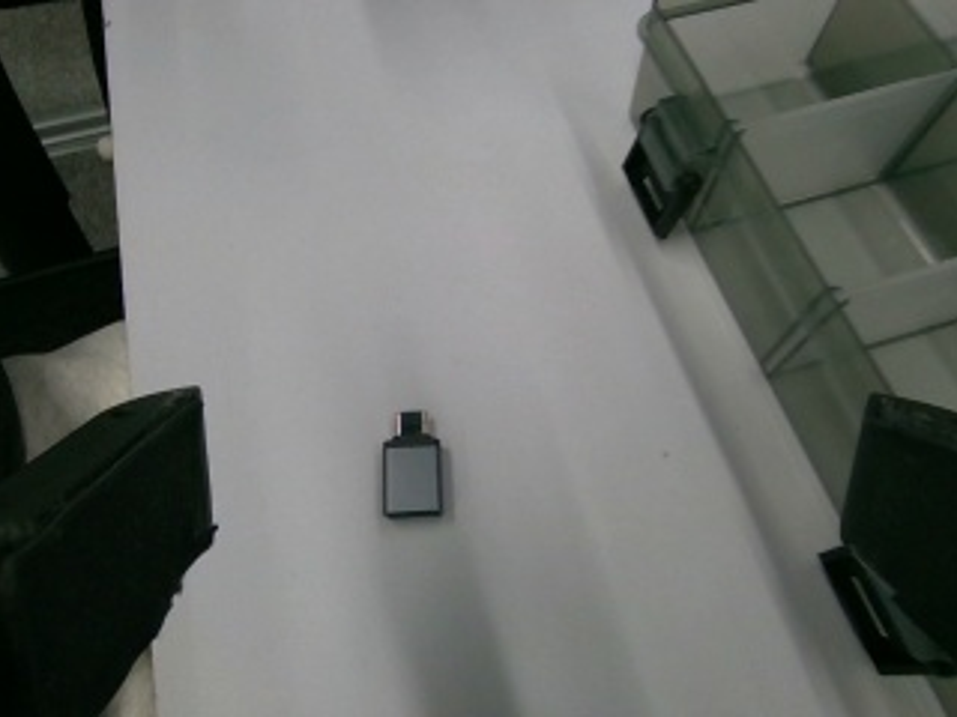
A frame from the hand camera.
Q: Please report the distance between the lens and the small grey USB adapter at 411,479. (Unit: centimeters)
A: approx. 15.9 cm
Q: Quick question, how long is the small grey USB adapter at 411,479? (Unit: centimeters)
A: approx. 2.6 cm
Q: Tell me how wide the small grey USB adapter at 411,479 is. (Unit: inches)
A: approx. 0.6 in
